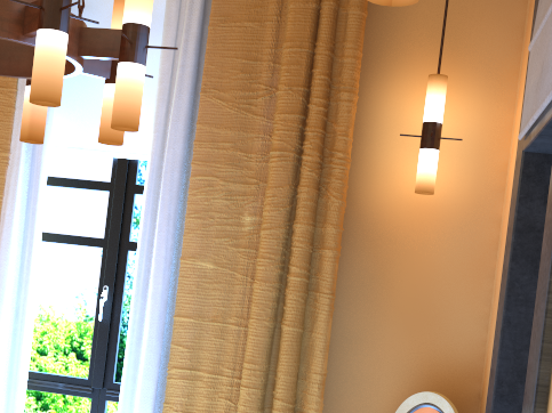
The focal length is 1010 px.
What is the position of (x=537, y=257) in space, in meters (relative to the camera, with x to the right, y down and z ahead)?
(1.00, 0.20, 4.01)

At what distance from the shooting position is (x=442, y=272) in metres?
4.84

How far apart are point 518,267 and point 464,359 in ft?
3.00

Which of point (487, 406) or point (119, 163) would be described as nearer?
point (487, 406)

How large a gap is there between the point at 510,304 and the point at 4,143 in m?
2.55

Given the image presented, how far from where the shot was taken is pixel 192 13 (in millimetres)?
4960

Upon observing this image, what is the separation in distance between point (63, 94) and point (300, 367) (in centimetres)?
194

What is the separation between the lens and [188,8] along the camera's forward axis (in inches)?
195

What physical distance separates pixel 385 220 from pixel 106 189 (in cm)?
148

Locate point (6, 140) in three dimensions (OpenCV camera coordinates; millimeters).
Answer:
(-1337, -330, 4981)

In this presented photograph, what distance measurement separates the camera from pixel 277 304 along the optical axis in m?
4.72

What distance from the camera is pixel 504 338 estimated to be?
3.99 m

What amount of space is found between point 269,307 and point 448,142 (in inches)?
45.2

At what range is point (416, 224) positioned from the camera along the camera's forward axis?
4.87 meters

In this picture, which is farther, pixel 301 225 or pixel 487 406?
pixel 301 225

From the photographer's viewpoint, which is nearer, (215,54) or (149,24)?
(149,24)

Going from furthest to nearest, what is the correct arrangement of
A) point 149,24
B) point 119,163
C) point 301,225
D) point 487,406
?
1. point 119,163
2. point 301,225
3. point 487,406
4. point 149,24

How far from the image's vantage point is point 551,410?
2847 millimetres

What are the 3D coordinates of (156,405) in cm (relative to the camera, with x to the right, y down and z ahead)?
(-58, 96, 482)

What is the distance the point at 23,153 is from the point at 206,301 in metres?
1.18

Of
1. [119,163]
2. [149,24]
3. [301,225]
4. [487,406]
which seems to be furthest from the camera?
[119,163]

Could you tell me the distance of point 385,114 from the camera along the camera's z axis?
195 inches

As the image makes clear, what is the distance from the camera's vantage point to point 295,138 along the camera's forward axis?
15.6 ft
